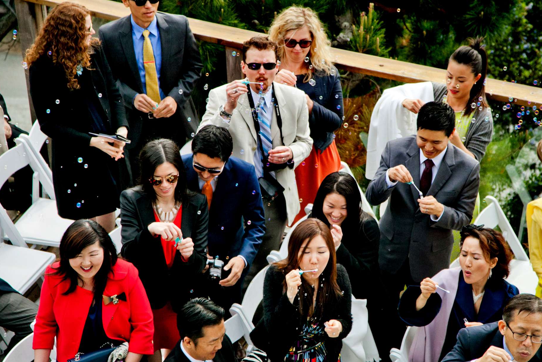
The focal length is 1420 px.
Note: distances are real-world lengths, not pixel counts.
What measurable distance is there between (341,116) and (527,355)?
3166 mm

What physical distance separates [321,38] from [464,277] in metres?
2.10

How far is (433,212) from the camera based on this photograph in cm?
720

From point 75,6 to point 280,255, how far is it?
1805 mm

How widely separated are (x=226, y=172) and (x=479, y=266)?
161 centimetres

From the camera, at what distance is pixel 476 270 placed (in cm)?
680

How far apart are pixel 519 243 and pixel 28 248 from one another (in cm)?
316

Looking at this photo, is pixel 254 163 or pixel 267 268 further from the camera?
pixel 254 163

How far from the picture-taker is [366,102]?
383 inches

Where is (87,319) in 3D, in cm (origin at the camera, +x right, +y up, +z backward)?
(-85, -65, -664)

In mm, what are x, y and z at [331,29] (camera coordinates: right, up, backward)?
(525, 1321, -12418)

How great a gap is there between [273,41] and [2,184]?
7.05ft

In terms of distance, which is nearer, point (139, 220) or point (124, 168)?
point (139, 220)

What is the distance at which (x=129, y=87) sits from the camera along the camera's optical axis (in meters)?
8.66

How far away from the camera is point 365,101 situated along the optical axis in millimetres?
9752

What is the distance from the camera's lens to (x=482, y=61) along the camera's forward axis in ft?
25.8

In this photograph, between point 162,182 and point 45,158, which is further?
point 45,158

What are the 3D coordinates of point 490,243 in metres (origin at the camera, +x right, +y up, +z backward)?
(1.05, -0.30, -6.78)

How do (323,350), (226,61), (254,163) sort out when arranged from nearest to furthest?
1. (323,350)
2. (254,163)
3. (226,61)

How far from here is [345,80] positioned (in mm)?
10014

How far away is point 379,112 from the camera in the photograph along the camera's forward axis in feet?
28.4

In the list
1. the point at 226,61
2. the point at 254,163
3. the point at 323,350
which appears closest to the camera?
the point at 323,350

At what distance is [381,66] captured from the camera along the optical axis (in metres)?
9.43
